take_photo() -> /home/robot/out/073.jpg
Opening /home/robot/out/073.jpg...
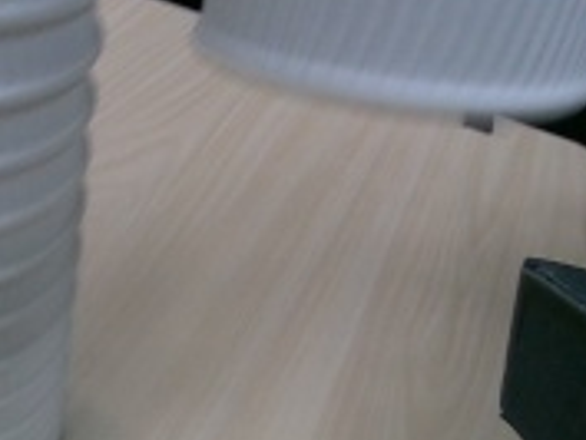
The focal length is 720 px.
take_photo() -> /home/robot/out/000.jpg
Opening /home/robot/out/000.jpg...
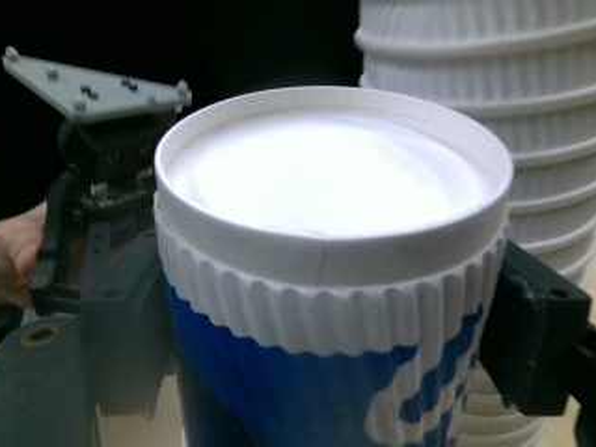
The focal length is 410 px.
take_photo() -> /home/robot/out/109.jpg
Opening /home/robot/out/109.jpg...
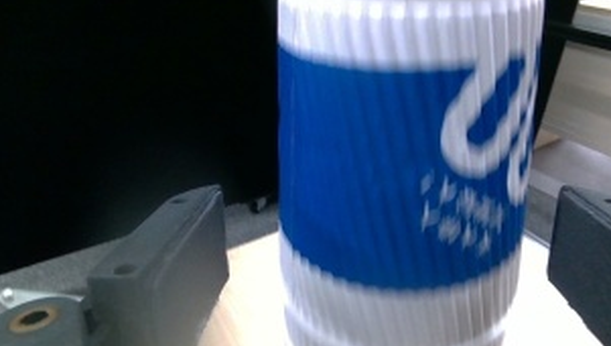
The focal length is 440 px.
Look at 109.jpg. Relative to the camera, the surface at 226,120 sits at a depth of 126.2 cm.
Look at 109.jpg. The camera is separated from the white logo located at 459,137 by 8.7 cm.
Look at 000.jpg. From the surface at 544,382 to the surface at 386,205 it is 4.5 cm.
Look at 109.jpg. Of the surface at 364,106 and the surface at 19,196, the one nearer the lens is the surface at 364,106.
